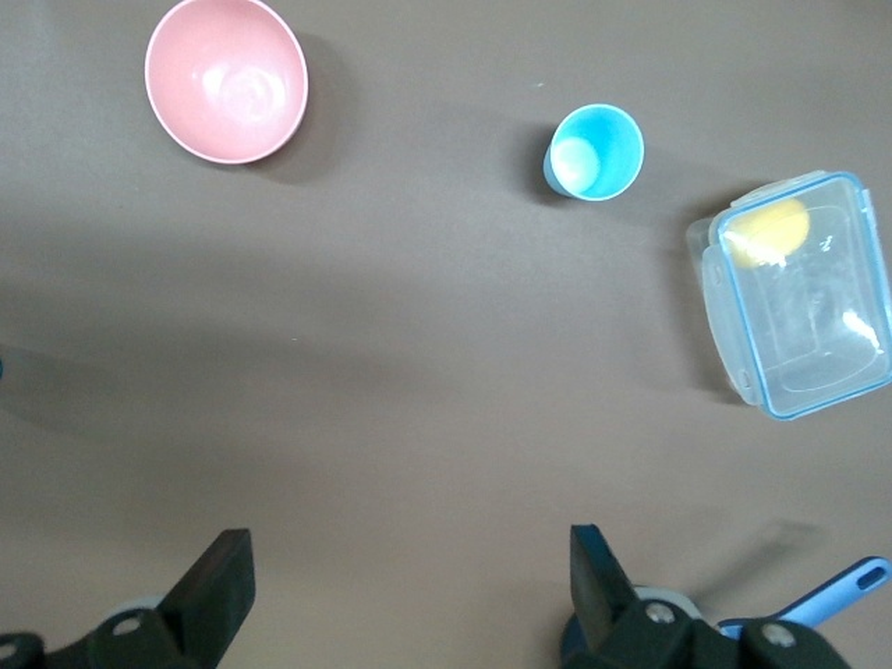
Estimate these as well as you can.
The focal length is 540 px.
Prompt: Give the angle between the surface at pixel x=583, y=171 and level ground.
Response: 3°

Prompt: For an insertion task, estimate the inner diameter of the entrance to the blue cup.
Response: 7 cm

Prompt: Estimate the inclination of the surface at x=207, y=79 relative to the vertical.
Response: 62°

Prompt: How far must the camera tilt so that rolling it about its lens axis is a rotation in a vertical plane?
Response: 80°

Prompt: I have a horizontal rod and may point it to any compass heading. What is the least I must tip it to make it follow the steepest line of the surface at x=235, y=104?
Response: 6°

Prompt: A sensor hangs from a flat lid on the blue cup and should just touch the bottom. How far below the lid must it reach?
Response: 7 cm

